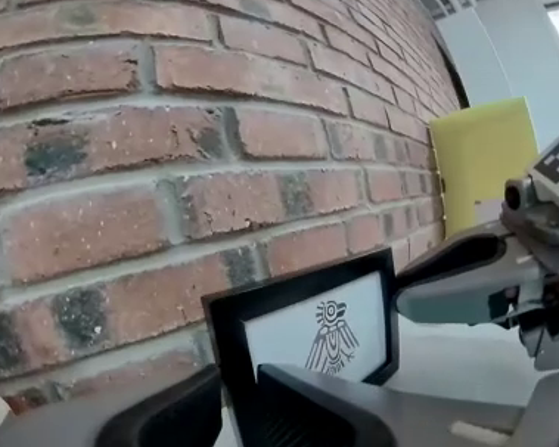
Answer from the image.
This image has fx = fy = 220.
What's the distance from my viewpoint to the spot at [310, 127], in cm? 23.7 cm.
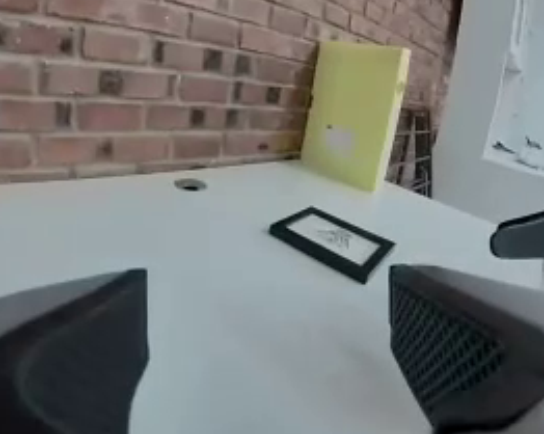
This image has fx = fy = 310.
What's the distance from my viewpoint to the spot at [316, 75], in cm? 72.7 cm.
